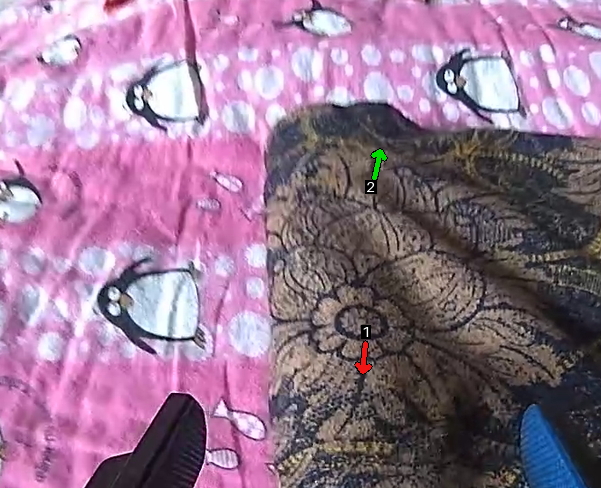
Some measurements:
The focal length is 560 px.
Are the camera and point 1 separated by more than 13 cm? Yes.
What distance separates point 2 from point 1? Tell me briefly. Point 2 and point 1 sit about 9.7 cm from each other.
